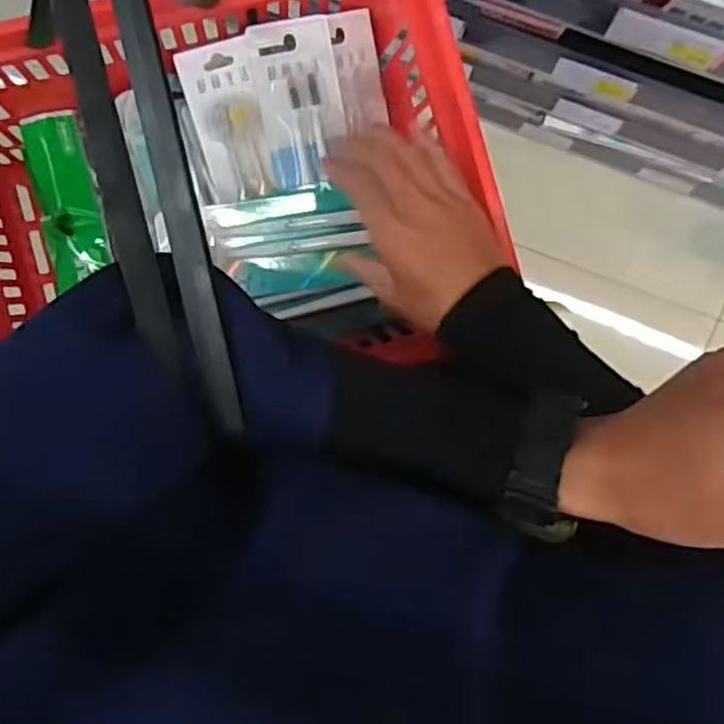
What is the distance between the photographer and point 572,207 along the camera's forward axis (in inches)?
61.98

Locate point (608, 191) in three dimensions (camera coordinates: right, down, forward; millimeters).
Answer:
(511, -361, 1517)

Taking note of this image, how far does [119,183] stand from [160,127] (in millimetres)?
34

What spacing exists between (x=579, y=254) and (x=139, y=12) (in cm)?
139.6

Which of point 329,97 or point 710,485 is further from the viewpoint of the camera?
point 329,97

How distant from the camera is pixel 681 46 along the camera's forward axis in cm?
61.6

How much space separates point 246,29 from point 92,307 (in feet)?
0.893

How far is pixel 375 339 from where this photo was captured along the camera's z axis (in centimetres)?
53.1

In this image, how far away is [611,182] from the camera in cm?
150.5

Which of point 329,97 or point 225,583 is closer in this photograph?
point 225,583

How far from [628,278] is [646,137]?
0.597 meters

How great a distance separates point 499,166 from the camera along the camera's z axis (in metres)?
1.589

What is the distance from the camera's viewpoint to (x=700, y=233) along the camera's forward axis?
1.414 metres

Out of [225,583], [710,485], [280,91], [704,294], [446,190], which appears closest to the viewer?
[225,583]

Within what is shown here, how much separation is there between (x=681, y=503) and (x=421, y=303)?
0.191m

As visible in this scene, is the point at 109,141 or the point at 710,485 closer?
the point at 710,485

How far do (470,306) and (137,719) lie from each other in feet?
0.992

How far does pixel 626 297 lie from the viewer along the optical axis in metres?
1.576

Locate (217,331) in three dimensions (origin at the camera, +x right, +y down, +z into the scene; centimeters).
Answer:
(-7.1, -1.6, 35.6)

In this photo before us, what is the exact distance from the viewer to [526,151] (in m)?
1.571

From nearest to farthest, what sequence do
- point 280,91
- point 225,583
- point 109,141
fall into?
point 225,583 < point 109,141 < point 280,91

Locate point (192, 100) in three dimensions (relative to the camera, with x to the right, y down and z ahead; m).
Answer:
(-0.126, -0.194, 0.520)

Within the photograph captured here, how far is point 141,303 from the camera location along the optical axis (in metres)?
0.353
